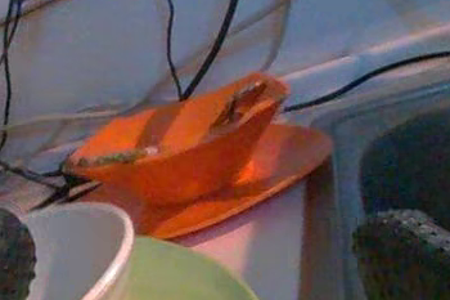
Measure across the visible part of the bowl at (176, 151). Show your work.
Real size ≈ 13.4 cm
Edge pixels: (92, 180), (272, 120)
Size in pixels = √((272 - 92)² + (180 - 120)²) = 190 px
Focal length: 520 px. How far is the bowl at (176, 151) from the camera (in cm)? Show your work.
Distance = focal length · real size / size in pixels = 520 · 13.4 / 190 = 36.7 cm
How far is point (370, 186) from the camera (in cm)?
36.3
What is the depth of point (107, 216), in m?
0.222
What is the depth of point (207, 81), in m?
0.552
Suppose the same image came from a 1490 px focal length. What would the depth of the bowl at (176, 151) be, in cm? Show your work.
Distance = focal length · real size / size in pixels = 1490 · 13.4 / 190 = 105.1 cm
